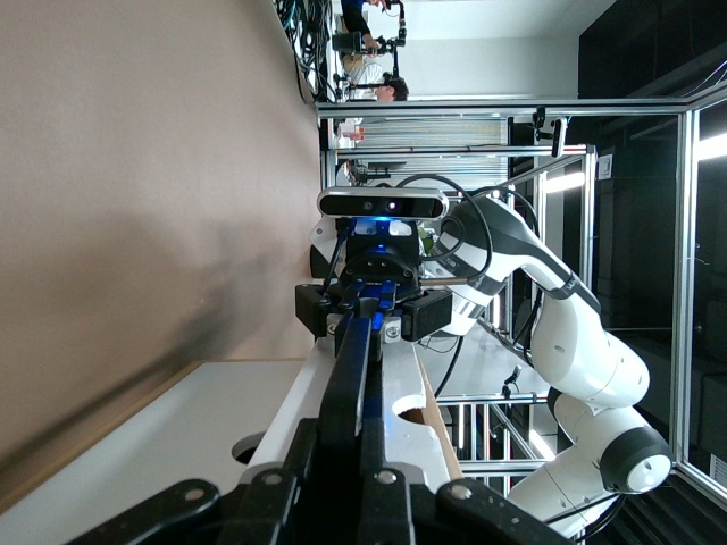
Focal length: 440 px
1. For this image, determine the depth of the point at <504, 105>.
I'd say 1346 mm.
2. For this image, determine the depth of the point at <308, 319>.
I'd say 316 mm.
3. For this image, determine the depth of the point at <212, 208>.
I'd say 469 mm.
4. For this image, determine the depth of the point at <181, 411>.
I'd say 302 mm.
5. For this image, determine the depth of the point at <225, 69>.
I'd say 506 mm.
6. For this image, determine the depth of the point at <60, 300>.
I'd say 237 mm.
